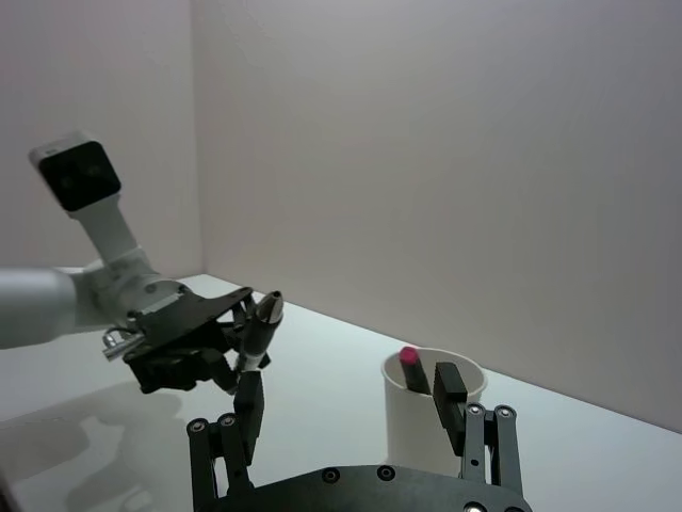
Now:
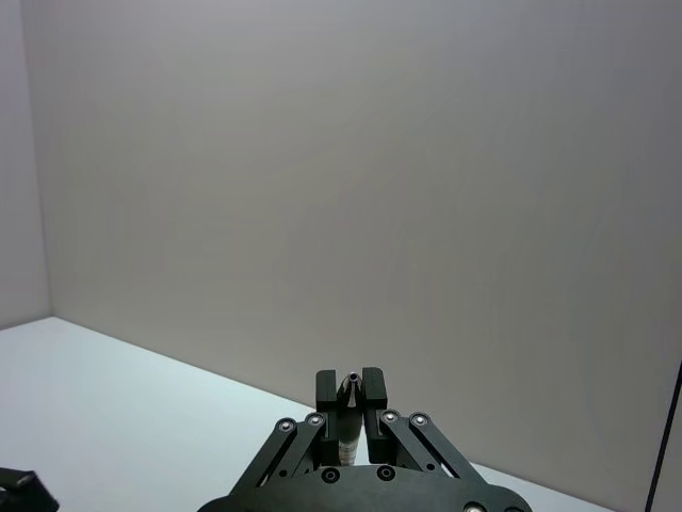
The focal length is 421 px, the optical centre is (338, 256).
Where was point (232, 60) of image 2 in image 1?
[363, 51]
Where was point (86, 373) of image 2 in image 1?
hidden
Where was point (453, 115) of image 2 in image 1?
[560, 84]
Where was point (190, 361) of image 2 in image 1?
[316, 308]
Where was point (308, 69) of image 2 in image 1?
[429, 54]
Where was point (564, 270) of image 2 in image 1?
[666, 218]
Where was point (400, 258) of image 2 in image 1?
[507, 213]
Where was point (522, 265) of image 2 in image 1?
[624, 214]
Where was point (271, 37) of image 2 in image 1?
[397, 29]
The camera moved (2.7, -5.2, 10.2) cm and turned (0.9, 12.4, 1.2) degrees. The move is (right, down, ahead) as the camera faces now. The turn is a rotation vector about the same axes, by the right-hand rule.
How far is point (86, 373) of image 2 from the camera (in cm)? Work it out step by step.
Match in image 1: hidden, so can't triangulate
Depth ≈ 61.3 cm
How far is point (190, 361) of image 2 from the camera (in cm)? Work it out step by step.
Match in image 1: (316, 308)
Lens distortion: small
Without the rotation = (316, 308) rotated by (-0.9, -12.4, -1.2) degrees = (223, 318)
Parallax in y = 318 - 361 = -43 px
Pixels from centre = 318 - 256 = 62 px
Depth = (focal length · move down - pixels from centre · move ahead) / parallax = (421 · (-5.2) - 62 · 10.2) / (-43) = (-2189.2 - 632.4) / (-43) = -2821.6 / (-43) = 65.6 cm
